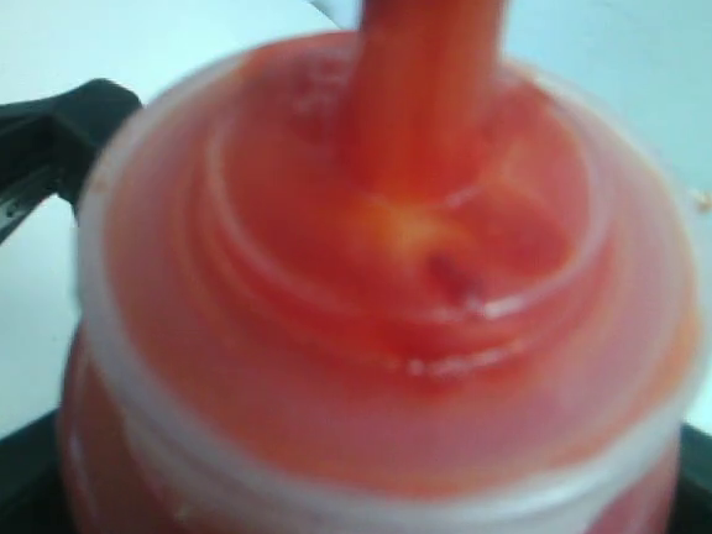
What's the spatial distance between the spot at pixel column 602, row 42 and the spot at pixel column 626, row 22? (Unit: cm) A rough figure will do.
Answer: 2 cm.
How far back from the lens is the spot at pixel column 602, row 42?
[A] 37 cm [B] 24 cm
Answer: A
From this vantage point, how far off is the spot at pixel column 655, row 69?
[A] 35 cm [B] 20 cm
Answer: A
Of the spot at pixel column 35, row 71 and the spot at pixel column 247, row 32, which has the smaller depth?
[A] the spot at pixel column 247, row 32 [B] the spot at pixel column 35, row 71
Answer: B
